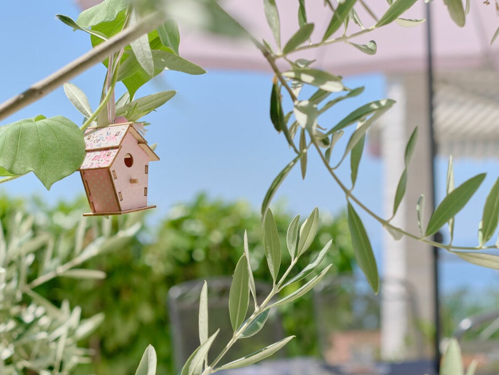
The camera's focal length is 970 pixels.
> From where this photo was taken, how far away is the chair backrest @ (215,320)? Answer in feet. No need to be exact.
14
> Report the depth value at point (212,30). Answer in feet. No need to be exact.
5
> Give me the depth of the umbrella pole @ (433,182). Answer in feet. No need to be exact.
13
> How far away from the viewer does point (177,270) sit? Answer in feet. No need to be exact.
15
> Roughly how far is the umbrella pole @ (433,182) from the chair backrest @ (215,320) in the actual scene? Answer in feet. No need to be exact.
4
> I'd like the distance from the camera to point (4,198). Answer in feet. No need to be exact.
14
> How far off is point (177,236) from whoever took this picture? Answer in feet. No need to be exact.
15
